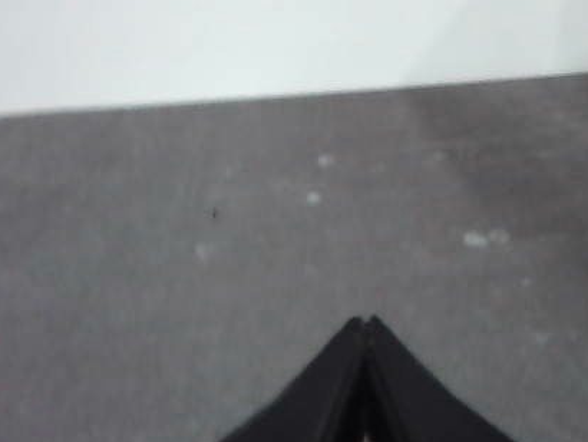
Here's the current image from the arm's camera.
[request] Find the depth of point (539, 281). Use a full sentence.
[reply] Measured from the camera, point (539, 281) is 39.0cm away.
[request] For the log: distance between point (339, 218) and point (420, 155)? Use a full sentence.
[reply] Point (339, 218) and point (420, 155) sit about 12.9cm from each other.
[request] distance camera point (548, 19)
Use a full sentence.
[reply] The picture puts point (548, 19) at a depth of 70.3cm.
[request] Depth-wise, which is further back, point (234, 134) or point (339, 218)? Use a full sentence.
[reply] Given point (234, 134) and point (339, 218), the farther one from the lens is point (234, 134).
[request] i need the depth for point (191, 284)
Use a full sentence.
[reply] The distance between the lens and point (191, 284) is 41.8cm.
